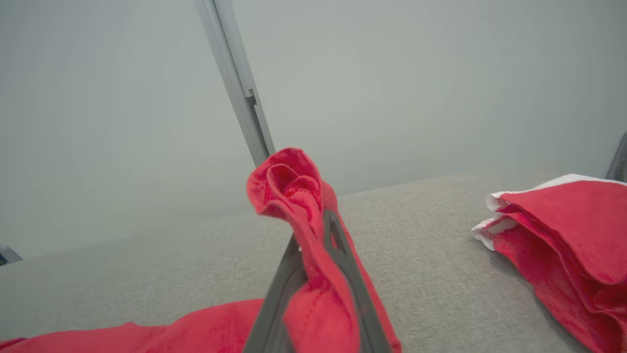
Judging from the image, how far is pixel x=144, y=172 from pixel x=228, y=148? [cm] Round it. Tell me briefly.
25 cm or so.
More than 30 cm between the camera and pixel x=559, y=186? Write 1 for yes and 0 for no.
0
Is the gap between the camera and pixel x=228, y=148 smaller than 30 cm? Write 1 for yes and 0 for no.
0
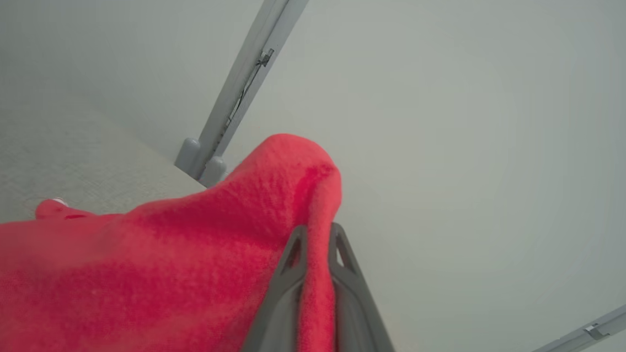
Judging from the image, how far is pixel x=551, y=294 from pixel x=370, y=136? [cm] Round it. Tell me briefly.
60 cm or so.
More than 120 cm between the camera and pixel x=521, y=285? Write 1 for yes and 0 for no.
0
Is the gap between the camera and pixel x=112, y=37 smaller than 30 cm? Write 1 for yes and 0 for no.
0
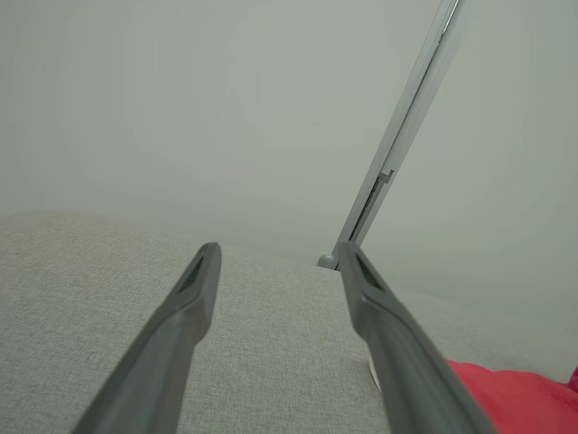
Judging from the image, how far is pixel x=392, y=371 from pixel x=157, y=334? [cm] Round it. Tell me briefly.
5 cm or so.
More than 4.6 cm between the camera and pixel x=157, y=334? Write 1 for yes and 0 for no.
1
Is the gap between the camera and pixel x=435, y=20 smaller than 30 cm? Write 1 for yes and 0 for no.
0
